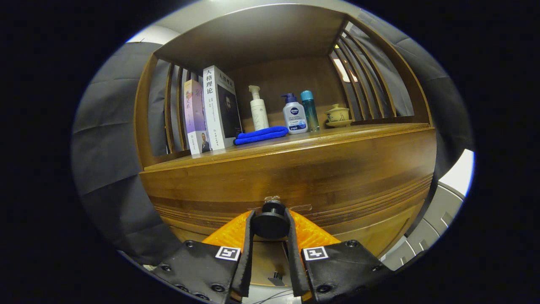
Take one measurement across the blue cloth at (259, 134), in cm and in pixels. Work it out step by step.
Real span ~ 13.3 cm
Edges: (234, 140), (287, 129)
Span in the image = sqrt((287 - 234)**2 + (140 - 129)**2) = 54 px
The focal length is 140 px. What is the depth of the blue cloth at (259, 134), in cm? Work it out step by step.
Depth = focal length * real span / span in the image = 140 * 13.3 / 54 = 34.5 cm
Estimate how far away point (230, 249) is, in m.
0.066
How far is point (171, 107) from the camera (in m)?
0.284
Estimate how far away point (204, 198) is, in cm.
16.2
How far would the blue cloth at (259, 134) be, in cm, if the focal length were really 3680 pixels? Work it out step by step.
Depth = focal length * real span / span in the image = 3680 * 13.3 / 54 = 906.4 cm
